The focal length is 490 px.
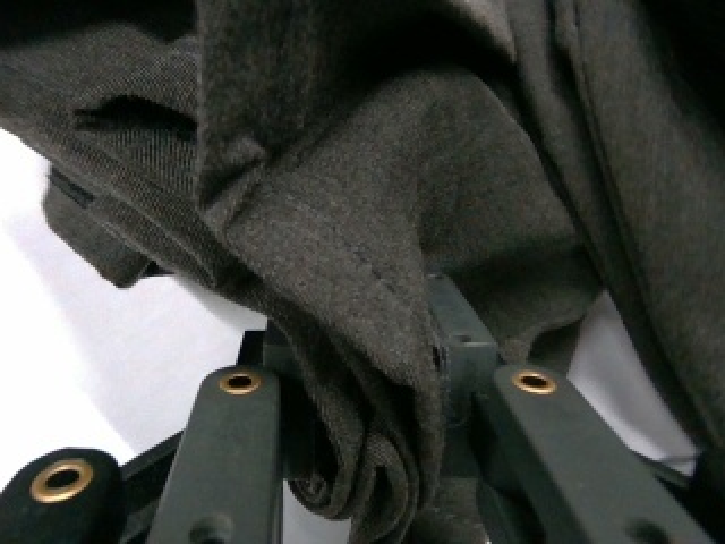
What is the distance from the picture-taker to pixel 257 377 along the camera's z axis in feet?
0.24

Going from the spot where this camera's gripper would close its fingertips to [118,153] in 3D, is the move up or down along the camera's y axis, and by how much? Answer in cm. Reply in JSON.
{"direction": "up", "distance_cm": 2.6}

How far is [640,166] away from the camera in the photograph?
14.1 cm

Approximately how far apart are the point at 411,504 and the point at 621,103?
4.71 inches

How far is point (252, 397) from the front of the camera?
0.07 meters

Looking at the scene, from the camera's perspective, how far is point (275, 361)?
0.266 feet

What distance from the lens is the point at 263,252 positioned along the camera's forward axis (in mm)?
70

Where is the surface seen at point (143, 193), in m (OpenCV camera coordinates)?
(-0.036, -0.013, 0.078)

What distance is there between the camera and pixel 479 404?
0.08 meters

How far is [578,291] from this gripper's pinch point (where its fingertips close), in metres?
0.10

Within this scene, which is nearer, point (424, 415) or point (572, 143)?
point (424, 415)

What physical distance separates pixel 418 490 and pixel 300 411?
2.3cm

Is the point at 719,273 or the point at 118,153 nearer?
the point at 118,153

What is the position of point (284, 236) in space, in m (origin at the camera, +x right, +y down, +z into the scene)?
(-0.012, -0.005, 0.071)

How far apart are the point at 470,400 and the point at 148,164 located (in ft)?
0.21

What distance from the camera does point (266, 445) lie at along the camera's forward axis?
0.201ft

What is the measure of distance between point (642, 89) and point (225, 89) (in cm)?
12.3

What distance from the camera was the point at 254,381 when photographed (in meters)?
0.07

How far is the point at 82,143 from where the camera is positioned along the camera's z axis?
7.8 centimetres

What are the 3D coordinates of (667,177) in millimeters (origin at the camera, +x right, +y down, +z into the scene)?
(82, -26, 141)

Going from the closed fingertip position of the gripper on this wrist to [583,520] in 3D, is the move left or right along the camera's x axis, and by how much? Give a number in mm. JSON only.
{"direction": "right", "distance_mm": 24}

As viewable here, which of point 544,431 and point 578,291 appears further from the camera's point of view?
point 578,291

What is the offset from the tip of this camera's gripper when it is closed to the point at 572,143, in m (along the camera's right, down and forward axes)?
(0.069, -0.048, 0.052)

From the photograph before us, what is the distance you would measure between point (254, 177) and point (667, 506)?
0.06m
